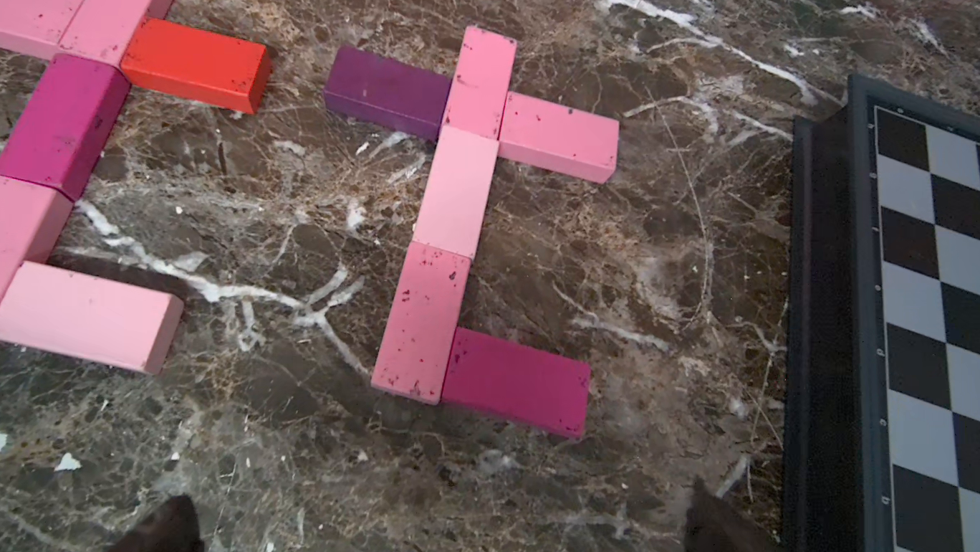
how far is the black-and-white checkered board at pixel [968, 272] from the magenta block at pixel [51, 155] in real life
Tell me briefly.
Around 0.413 m.

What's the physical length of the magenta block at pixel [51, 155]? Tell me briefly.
Maybe 0.059 m.

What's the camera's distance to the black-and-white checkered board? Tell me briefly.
Roughly 0.222 m from the viewpoint.

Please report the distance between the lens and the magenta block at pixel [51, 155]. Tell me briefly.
Roughly 0.206 m from the viewpoint.

